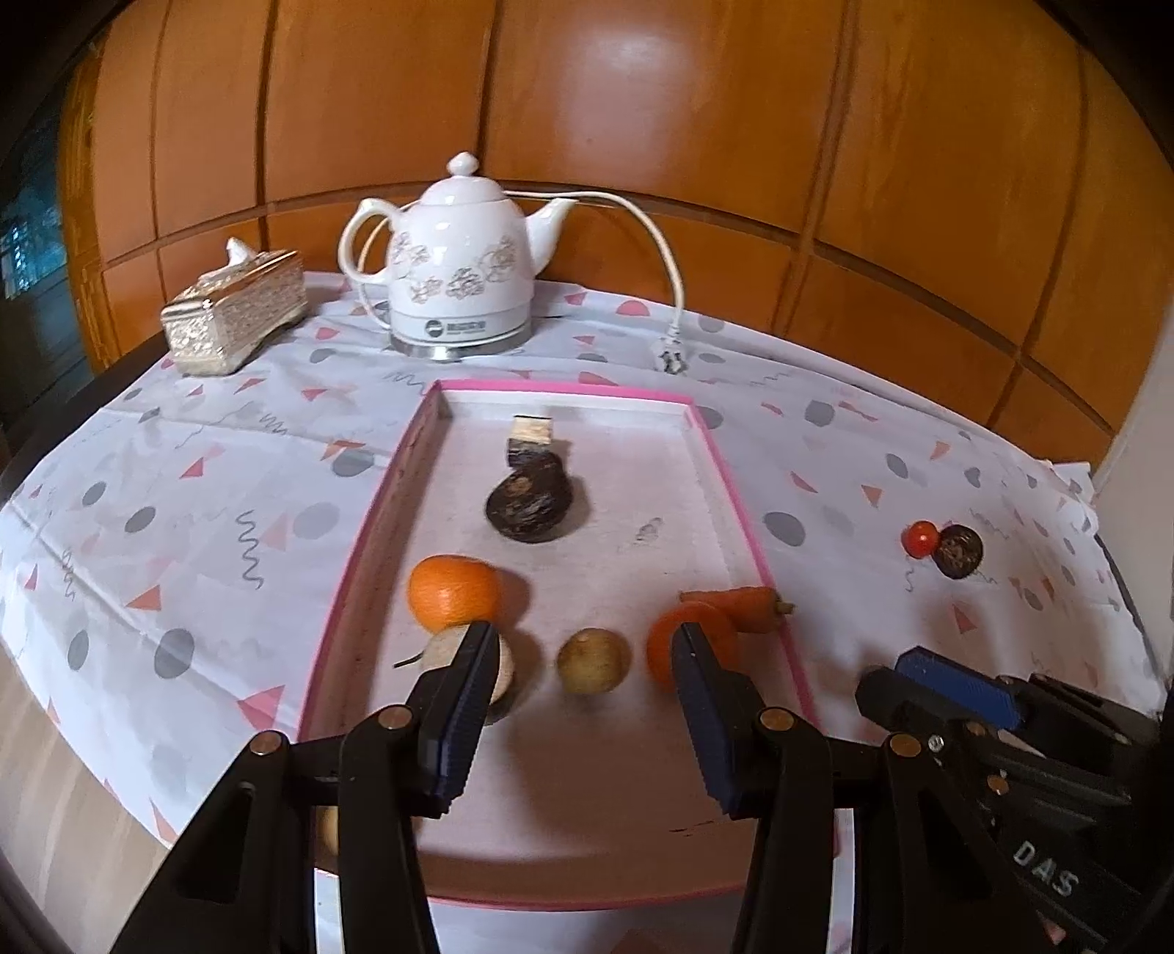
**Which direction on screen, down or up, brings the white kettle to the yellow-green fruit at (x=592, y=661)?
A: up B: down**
B

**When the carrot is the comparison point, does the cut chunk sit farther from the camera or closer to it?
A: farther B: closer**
A

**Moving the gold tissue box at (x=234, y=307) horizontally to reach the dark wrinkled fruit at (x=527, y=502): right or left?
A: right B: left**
A

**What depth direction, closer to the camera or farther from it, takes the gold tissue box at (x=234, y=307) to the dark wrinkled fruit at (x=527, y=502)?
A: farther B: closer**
B

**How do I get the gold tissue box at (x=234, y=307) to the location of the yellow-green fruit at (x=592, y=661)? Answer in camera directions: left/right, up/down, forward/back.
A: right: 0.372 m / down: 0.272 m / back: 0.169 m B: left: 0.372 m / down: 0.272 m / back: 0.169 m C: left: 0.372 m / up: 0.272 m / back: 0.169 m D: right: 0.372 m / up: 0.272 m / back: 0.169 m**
A

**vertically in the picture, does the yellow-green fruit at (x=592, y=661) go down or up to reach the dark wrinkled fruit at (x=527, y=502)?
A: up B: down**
A

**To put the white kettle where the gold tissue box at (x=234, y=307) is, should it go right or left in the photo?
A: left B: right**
A

